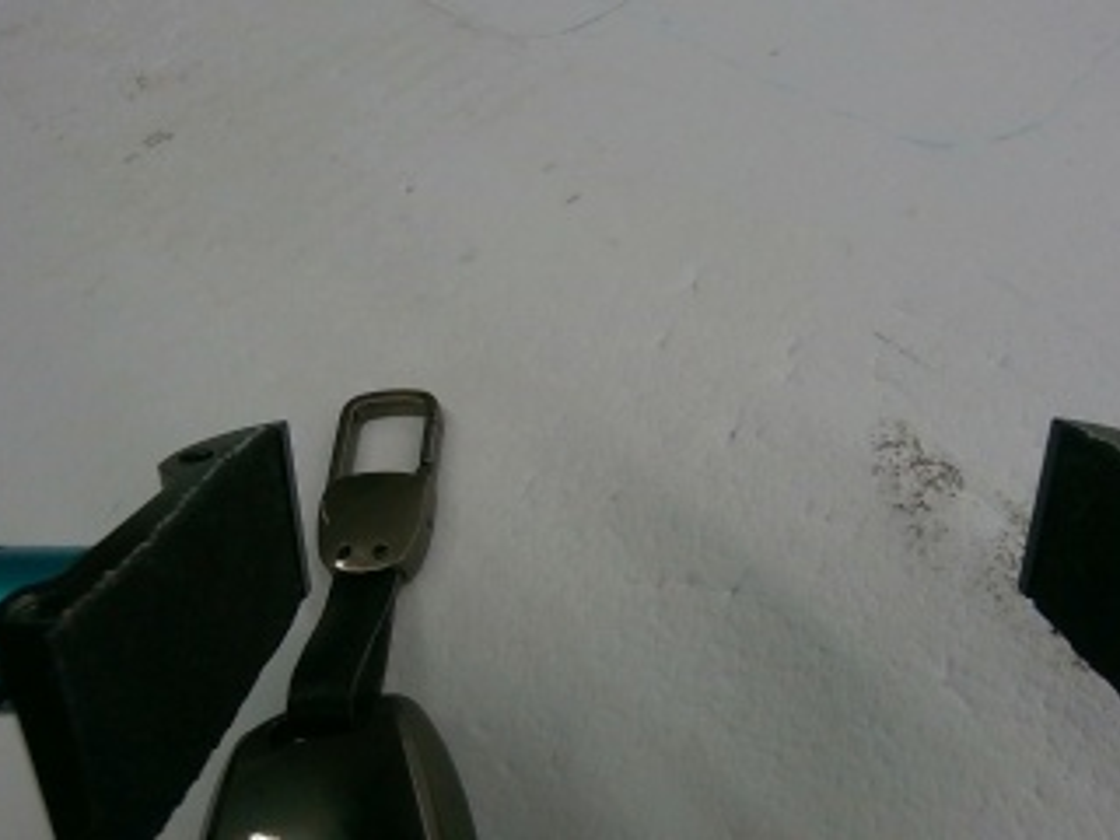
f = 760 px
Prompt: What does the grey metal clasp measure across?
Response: 0.8 inches

